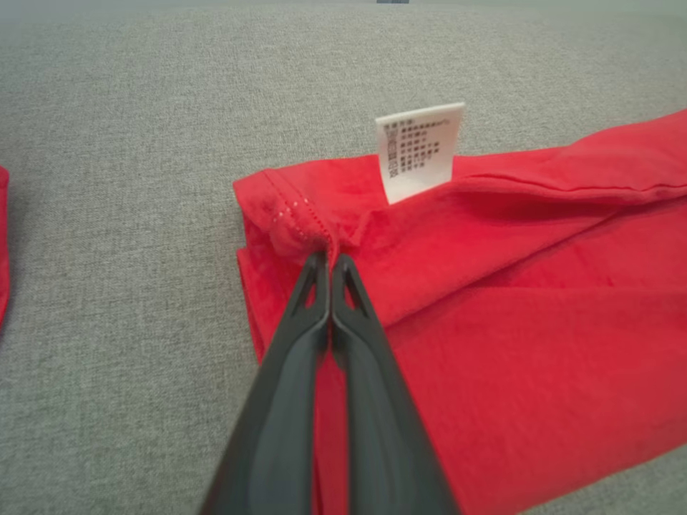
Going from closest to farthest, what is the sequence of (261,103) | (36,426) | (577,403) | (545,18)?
(36,426), (577,403), (261,103), (545,18)

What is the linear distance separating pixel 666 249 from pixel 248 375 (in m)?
0.207

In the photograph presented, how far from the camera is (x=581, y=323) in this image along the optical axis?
0.153 m

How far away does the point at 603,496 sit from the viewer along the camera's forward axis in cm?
13.0

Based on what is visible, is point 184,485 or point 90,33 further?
point 90,33

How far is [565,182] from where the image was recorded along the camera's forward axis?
0.171 metres

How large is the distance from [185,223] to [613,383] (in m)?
0.187

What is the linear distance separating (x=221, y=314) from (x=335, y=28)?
0.791 ft

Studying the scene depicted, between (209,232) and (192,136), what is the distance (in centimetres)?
6.3

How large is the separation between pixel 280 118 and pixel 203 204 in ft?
0.235

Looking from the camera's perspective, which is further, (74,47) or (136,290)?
(74,47)

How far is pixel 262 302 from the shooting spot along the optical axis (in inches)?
5.20

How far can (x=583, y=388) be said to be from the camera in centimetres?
14.1

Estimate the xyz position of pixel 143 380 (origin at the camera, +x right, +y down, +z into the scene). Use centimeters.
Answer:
(-7.0, 4.3, 11.7)

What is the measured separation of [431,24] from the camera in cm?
28.3

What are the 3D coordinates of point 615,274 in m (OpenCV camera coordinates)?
(0.126, 0.008, 0.168)

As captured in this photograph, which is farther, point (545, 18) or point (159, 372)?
point (545, 18)

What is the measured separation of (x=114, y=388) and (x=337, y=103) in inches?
7.12

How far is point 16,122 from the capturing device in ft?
0.553

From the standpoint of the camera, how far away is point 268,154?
0.175 metres

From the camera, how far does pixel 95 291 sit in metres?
0.128

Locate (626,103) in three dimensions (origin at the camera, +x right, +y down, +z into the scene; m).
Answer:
(0.199, -0.108, 0.247)

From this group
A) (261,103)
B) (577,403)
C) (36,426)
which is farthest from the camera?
(261,103)
